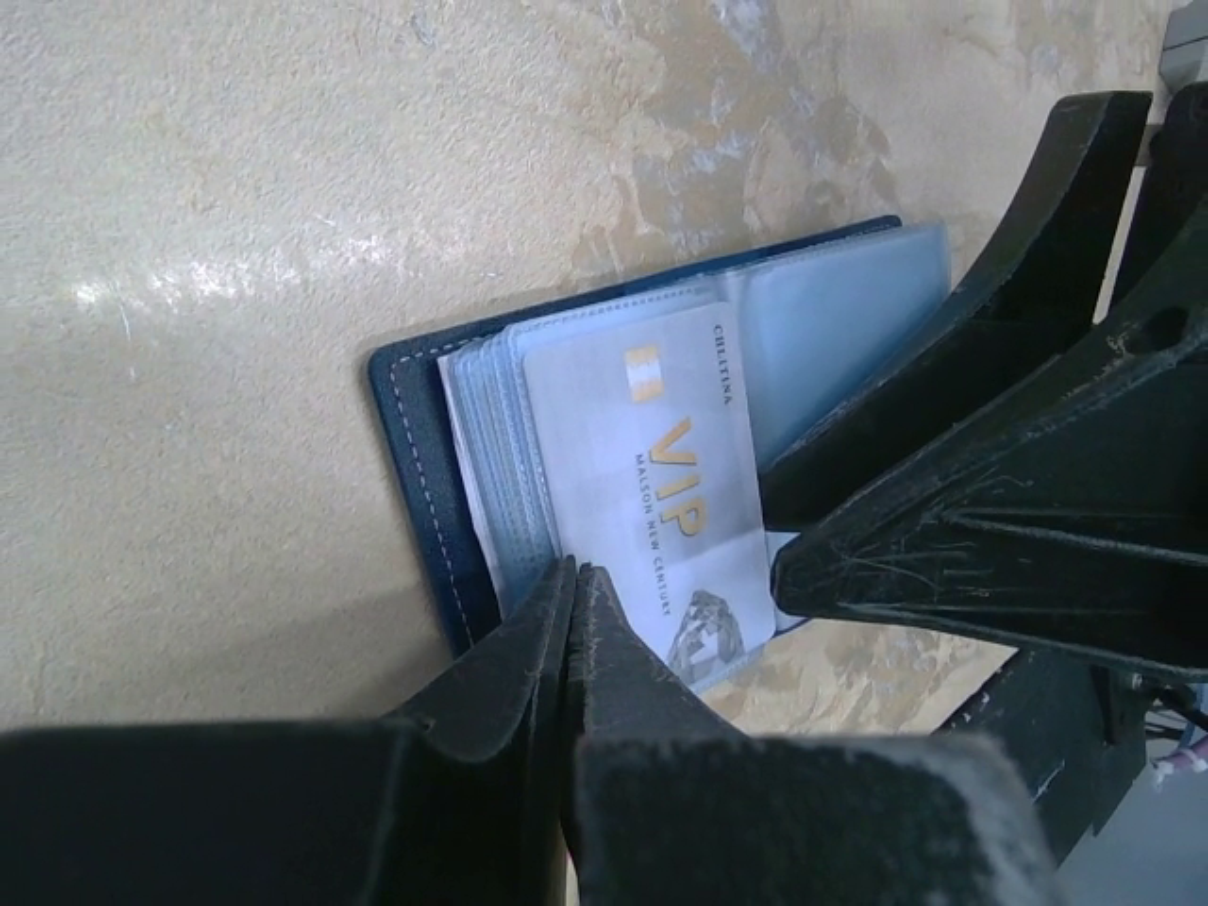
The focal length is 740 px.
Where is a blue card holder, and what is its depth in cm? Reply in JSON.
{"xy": [404, 376], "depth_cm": 13.5}
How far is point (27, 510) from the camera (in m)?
0.107
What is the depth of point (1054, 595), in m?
0.140
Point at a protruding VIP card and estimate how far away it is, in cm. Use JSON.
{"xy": [638, 404], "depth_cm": 15.4}
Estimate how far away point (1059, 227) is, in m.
0.154
